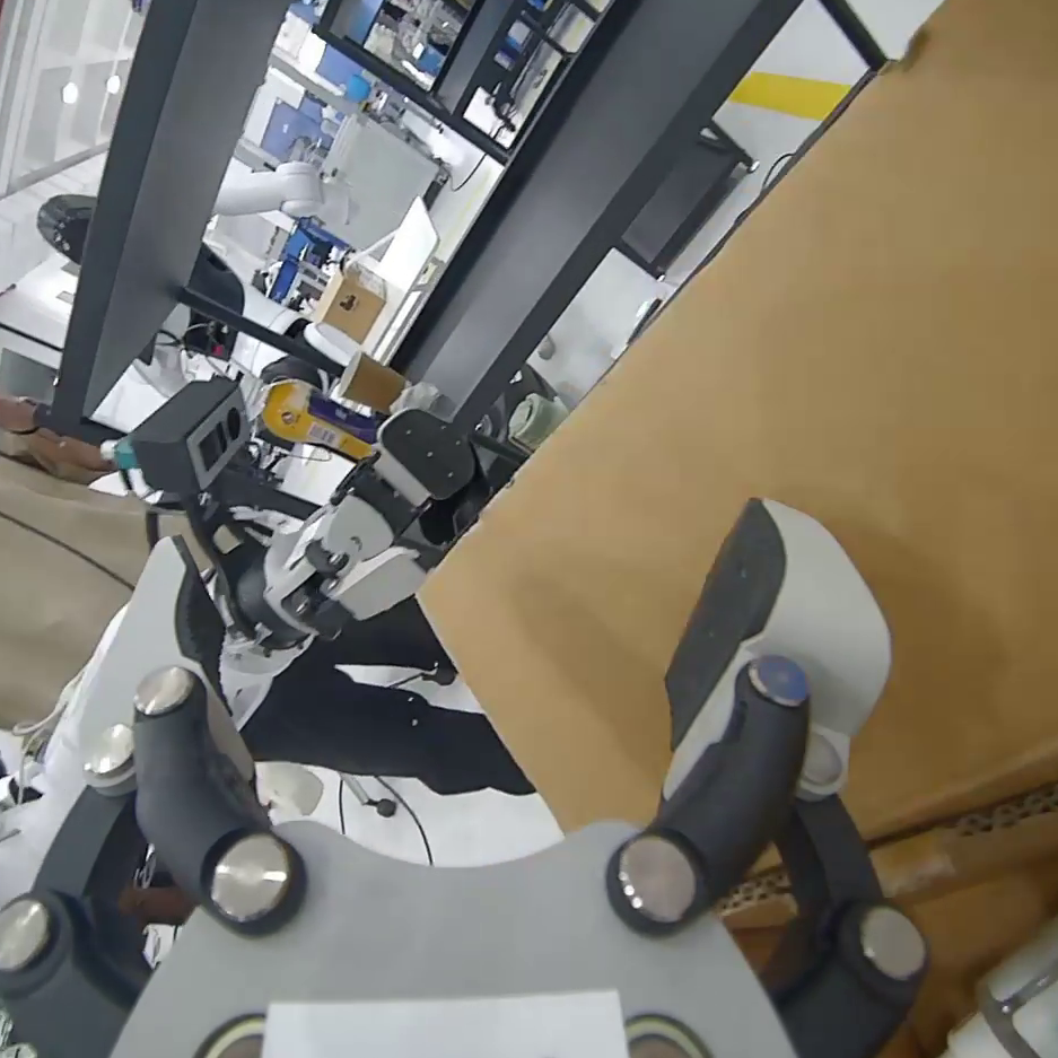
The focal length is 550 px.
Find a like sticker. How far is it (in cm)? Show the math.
Position in the image: (447, 1038)
Endpoints: (265, 1033), (624, 1033)
Apparent size = 624 - 265 = 359 px
True size ~ 3.1 cm
Depth = focal length * true size / apparent size = 550 * 3.1 / 359 = 4.7 cm
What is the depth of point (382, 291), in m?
1.475
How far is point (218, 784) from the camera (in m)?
0.068
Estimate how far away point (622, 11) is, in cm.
56.2
